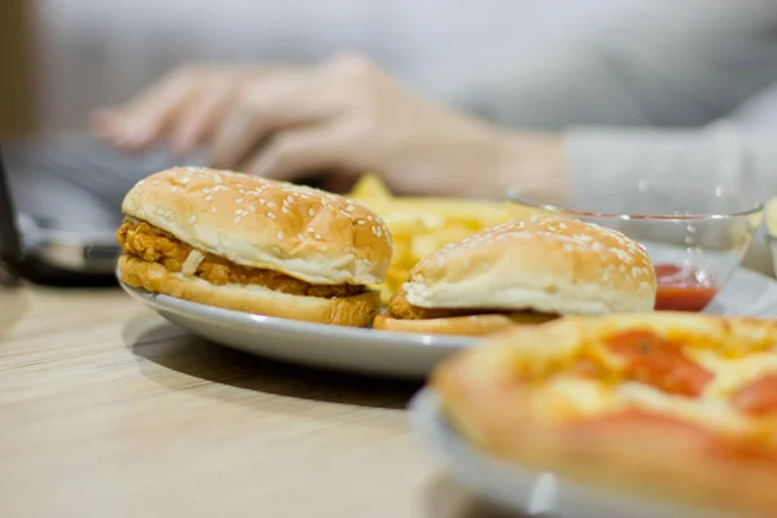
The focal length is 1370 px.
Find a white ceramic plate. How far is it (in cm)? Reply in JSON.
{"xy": [308, 338], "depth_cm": 48.3}
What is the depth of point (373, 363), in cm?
48.5
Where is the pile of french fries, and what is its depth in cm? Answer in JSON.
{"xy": [426, 224], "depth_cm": 62.9}
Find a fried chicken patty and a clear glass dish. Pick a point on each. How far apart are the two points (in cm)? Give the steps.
Fried chicken patty: pixel (213, 264), depth ≈ 52.9 cm
Clear glass dish: pixel (668, 232), depth ≈ 59.0 cm
Difference in the image plane ≈ 19.0 cm
Depth difference = 59.0 - 52.9 = 6.1 cm
Distance = sqrt(difference in the image plane^2 + depth difference^2) = sqrt(19.0^2 + 6.1^2) = 20.0 cm
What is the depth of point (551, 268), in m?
0.481
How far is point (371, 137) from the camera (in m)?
0.850
